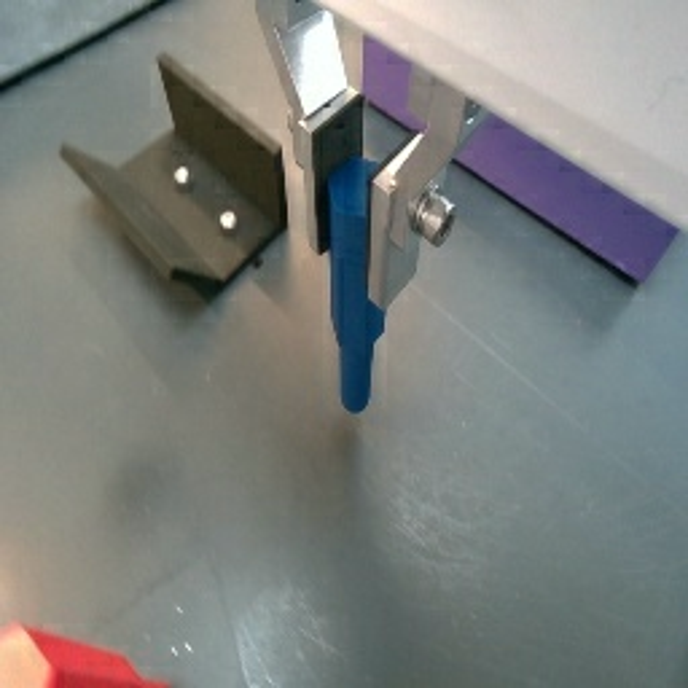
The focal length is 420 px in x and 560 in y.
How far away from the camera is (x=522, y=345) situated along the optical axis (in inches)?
9.67

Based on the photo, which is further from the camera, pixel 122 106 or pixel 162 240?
pixel 122 106

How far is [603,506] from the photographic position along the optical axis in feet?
0.67

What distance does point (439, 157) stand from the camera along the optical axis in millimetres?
102

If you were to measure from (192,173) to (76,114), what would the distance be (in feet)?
0.42

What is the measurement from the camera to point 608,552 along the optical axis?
7.71 inches

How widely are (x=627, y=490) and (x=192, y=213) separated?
28.3 cm

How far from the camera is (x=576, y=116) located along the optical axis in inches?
2.53

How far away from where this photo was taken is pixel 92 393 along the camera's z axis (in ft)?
0.76

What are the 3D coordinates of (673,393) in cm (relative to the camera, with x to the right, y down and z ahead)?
(18.8, 2.1, 23.2)

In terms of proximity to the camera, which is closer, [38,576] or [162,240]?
[38,576]

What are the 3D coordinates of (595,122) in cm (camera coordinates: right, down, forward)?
(3.9, -2.5, 6.3)

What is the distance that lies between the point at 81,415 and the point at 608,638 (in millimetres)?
269

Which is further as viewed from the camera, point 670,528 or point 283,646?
point 670,528

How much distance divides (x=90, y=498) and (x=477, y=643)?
0.19m

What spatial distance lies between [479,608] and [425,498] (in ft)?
0.14

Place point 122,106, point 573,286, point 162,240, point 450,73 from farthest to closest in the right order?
point 122,106 > point 573,286 > point 162,240 > point 450,73

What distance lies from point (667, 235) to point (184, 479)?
0.929 ft

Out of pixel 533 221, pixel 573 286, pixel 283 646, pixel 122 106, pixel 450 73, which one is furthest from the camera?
pixel 122 106

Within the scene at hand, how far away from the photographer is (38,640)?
3.74 inches

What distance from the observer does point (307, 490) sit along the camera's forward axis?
0.21 m

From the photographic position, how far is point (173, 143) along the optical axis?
31.5cm

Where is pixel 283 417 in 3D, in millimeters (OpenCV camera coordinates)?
(-28, 30, 226)
